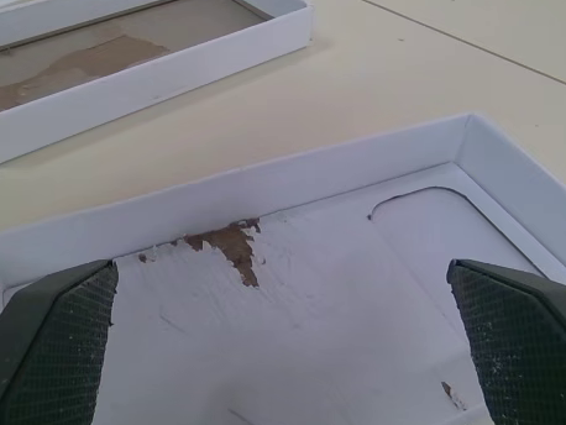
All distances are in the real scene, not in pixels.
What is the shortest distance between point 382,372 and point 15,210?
0.483ft

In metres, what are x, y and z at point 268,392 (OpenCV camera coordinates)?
(-0.004, 0.052, 0.138)

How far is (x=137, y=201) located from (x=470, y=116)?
0.135 metres

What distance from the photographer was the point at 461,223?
0.623ft

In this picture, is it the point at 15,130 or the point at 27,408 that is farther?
the point at 15,130

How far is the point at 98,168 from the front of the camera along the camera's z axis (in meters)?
0.203

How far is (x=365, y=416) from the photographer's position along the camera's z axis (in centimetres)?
13.2

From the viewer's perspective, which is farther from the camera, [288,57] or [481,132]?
[288,57]

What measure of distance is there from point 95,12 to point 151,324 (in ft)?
0.733

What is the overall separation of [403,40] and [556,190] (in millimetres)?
161

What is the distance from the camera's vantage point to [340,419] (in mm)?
132

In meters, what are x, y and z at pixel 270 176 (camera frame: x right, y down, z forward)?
(-0.005, -0.013, 0.175)

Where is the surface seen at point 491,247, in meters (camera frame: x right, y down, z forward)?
(0.074, 0.013, 0.181)

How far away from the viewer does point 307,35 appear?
0.286m

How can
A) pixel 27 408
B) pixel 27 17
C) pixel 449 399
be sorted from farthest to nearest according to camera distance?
pixel 27 17
pixel 449 399
pixel 27 408

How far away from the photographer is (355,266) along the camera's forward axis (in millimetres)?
174

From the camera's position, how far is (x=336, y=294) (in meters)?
0.164

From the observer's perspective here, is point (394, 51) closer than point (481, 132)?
No

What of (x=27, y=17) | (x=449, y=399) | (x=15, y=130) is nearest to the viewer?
(x=449, y=399)

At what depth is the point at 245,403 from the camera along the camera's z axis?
135mm

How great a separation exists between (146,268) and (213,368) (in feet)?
0.148

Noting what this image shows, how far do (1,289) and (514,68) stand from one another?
0.281 metres

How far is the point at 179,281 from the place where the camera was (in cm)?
16.4
